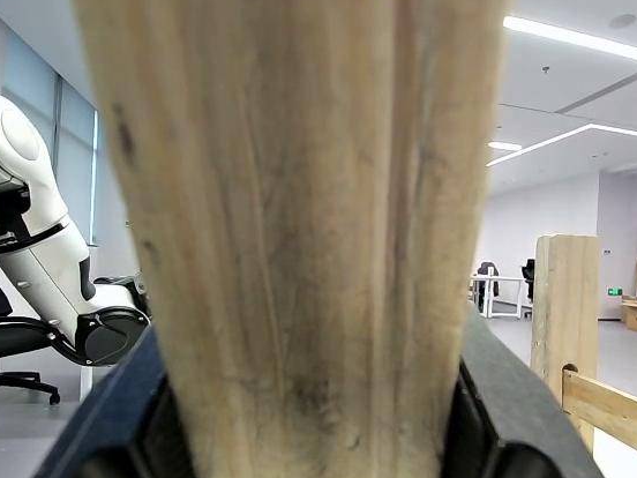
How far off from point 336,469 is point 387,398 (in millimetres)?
18

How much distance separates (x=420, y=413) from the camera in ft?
0.195

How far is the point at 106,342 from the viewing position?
379 mm

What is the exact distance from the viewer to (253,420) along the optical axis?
6.0 centimetres

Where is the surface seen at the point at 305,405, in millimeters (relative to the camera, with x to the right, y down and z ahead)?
(-2, 29, 59)

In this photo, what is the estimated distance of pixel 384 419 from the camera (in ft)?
0.196

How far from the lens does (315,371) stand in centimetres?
5.8

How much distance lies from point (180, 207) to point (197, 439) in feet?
0.138

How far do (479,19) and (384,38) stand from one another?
0.50 inches

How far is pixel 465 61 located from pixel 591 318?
356mm

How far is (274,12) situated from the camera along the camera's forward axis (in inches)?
1.94

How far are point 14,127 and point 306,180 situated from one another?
0.388 m

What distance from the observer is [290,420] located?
6.0cm

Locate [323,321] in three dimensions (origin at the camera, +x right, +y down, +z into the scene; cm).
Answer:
(0.1, 1.4, 5.8)

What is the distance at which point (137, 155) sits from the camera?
0.178 feet

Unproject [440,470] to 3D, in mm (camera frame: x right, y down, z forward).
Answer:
(23, 44, 63)

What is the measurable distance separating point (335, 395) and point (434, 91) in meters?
0.050

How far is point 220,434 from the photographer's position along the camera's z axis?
61mm
